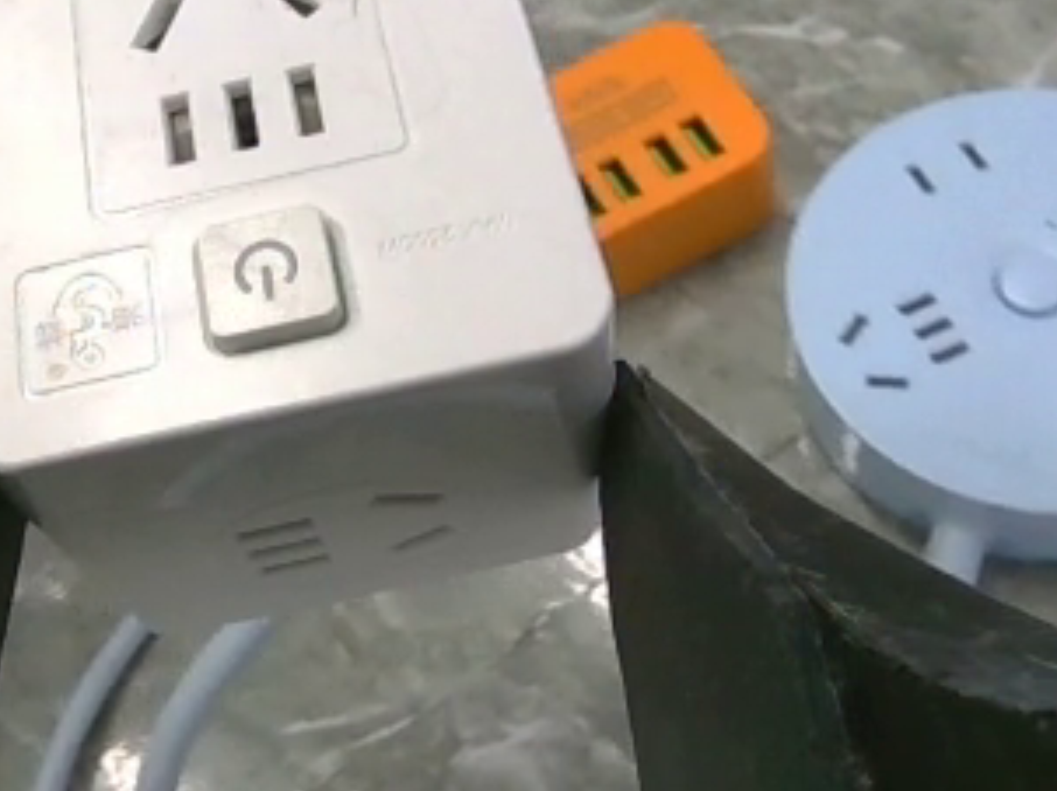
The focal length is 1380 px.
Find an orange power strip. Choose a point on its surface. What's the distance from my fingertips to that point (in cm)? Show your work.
Where the fingertips would meet: pixel (309, 401), depth ≈ 14.9 cm
Orange power strip: pixel (670, 141), depth ≈ 32.7 cm
Ahead = object depth - fingertip depth = 32.7 - 14.9 = 17.8 cm
Right of the fingertips ≈ 7.9 cm
Down from the fingertips ≈ -3.9 cm
Distance = √(ahead² + right² + down²) = √(17.8² + 7.9² + (-3.9)²) = 19.9 cm
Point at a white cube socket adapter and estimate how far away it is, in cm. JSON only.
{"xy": [288, 299], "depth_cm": 12.1}
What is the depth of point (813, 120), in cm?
35.4
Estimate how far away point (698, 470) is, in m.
0.109
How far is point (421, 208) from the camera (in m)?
0.126
